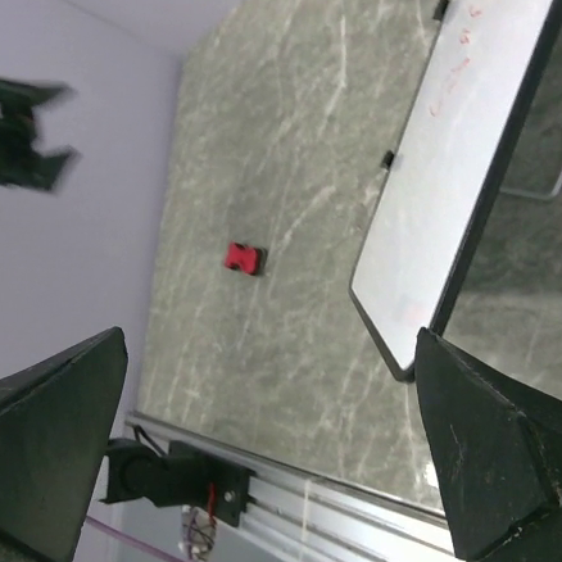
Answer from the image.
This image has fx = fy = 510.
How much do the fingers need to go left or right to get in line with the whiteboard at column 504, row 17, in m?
Right by 0.111 m.
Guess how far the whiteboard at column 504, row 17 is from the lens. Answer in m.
Approximately 0.243 m.
